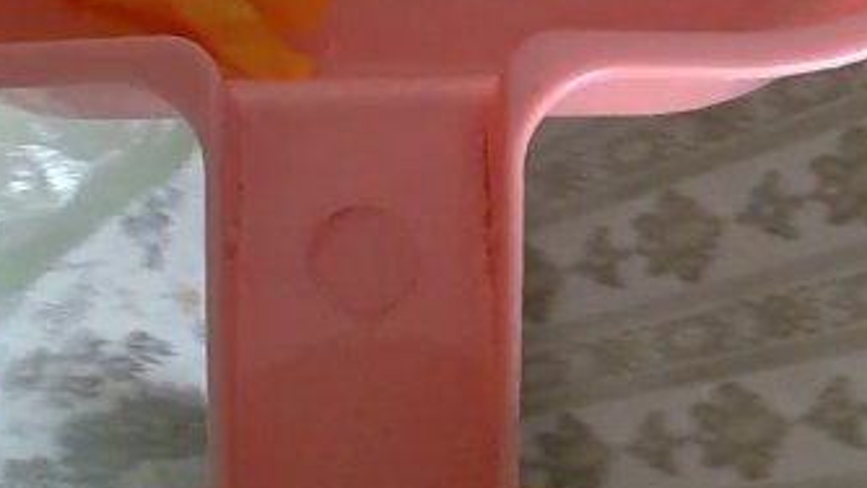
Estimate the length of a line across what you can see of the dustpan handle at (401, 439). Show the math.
True size ≈ 2.4 cm
Edges: (213, 441), (515, 439)
Size in pixels = √((515 − 213)² + (441 − 439)²) = 302 px
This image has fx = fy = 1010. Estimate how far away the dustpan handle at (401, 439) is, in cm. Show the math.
Depth = focal length × true size / size in pixels = 1010 × 2.4 / 302 = 8.0 cm
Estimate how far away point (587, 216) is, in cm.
78.1
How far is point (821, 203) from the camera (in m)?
0.66
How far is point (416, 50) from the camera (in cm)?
11.8
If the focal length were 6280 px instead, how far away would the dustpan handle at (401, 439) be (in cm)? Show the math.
Depth = focal length × true size / size in pixels = 6280 × 2.4 / 302 = 49.9 cm
